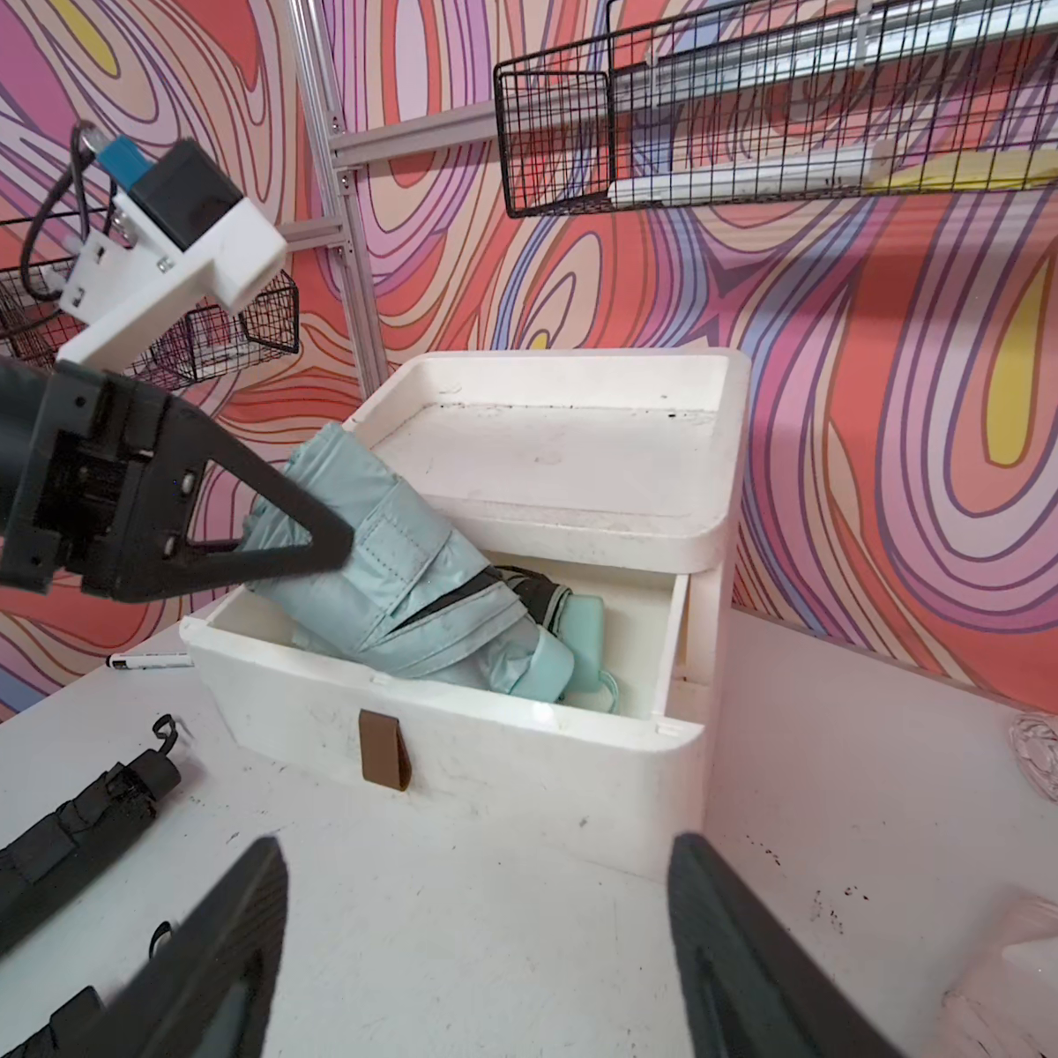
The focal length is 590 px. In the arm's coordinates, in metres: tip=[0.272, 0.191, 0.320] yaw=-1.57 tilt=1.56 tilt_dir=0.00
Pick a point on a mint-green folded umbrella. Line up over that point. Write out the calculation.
Mint-green folded umbrella: at (389, 567)
Going straight down, the gripper lands: below the picture
Offset right in the picture ~ -0.044 m
Offset up in the picture ~ 0.153 m
Picture right, in the arm's axes = (cos(yaw), sin(yaw)) = (cos(-1.57), sin(-1.57)) = (0.001, -1.000)
Picture up, in the arm's axes = (-sin(yaw), cos(yaw)) = (1.000, 0.001)
Move = offset right * picture right + offset up * picture up = -0.044 * (0.001, -1.000) + 0.153 * (1.000, 0.001) = (0.153, 0.044) m
New position = tip + move = (0.272, 0.191) + (0.153, 0.044) = (0.425, 0.235) m
Length of the move = sqrt(0.153**2 + 0.044**2) = 0.159 m
Lined up to begin with (within 0.02 m)? 0.159 >= 0.02, so no
